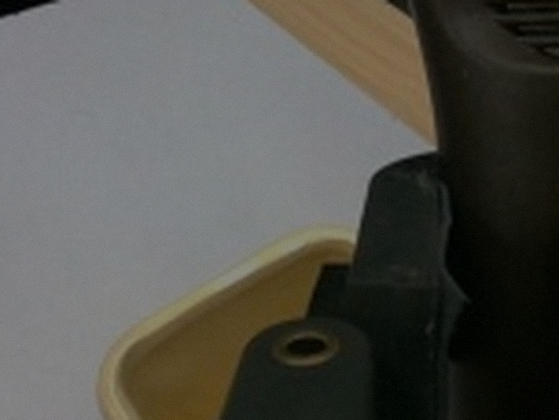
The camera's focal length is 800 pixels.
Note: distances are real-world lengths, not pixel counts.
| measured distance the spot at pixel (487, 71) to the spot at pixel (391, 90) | 40.2 cm |
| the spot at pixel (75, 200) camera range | 39.8 cm |
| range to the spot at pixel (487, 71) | 7.5 cm |
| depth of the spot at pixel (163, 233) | 38.2 cm |
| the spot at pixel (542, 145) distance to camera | 7.5 cm |
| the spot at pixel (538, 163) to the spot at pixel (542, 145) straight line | 0.2 cm |
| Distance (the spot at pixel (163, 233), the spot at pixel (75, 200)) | 4.7 cm |
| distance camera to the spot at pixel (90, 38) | 48.9 cm |
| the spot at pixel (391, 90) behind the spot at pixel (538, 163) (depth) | 39.4 cm |
